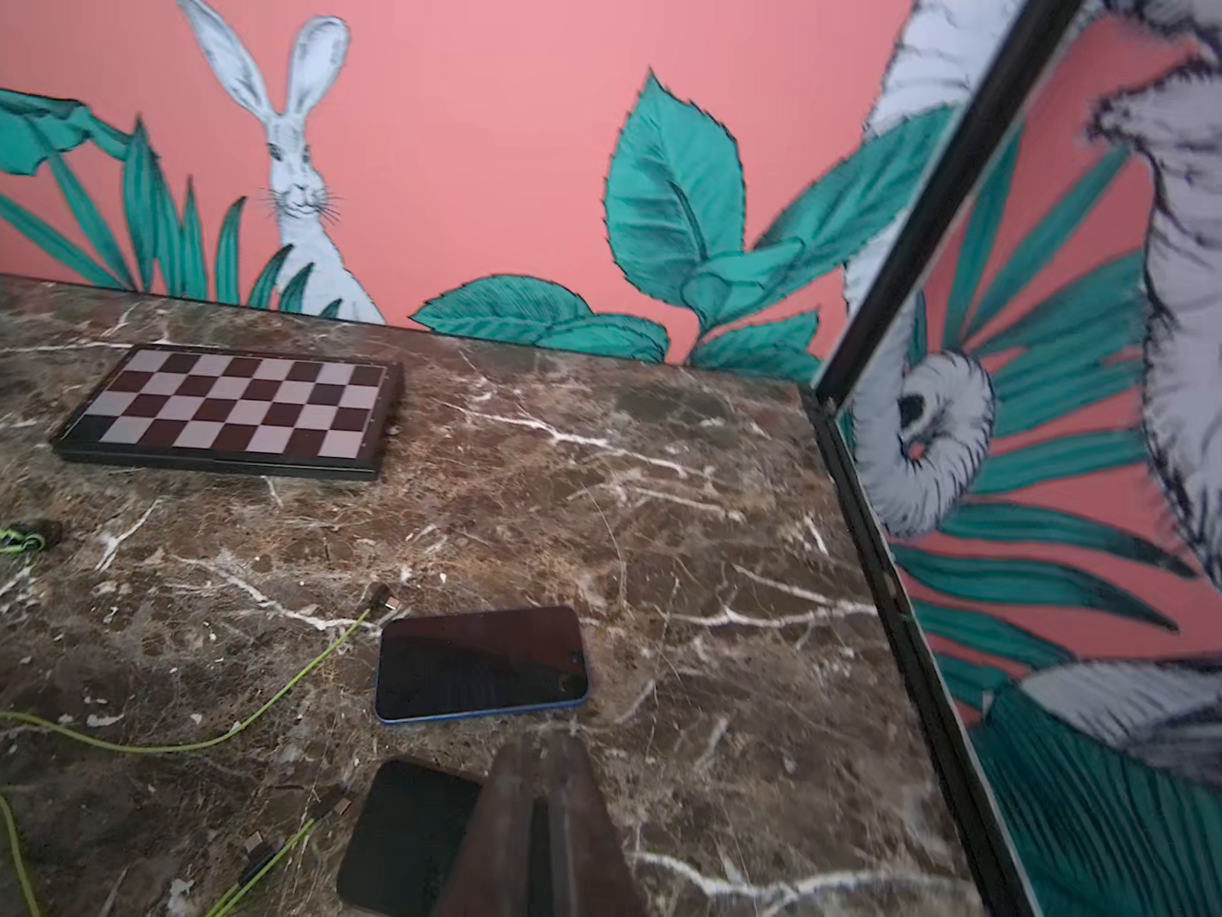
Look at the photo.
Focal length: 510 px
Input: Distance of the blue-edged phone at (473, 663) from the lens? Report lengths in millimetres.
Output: 365 mm
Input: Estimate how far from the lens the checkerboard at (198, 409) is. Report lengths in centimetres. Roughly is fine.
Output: 48 cm
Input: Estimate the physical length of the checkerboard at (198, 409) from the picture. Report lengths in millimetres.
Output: 279 mm
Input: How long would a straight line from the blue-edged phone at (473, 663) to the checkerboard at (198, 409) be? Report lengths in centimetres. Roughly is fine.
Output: 35 cm
